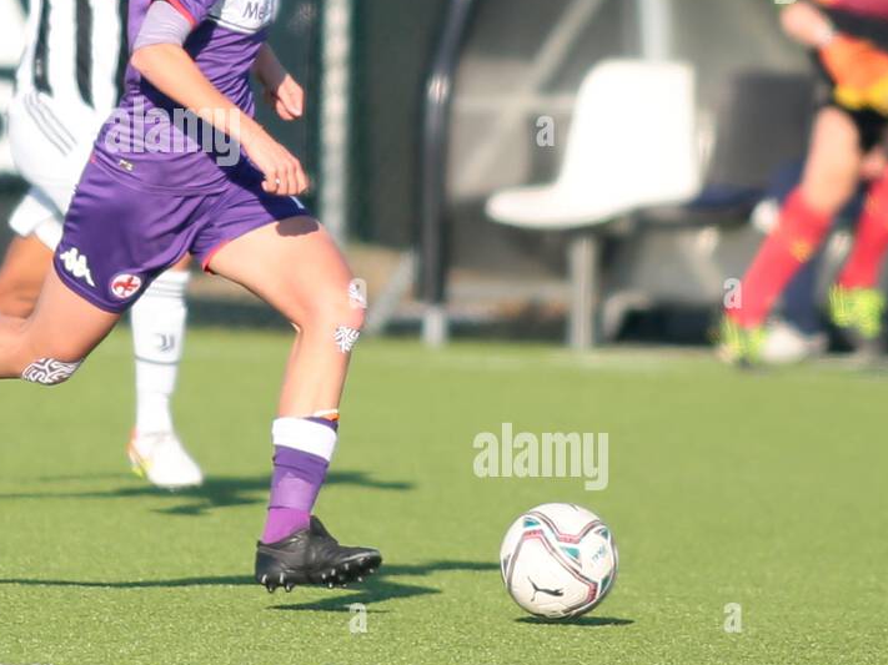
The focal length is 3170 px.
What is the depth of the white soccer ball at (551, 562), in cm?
729.7
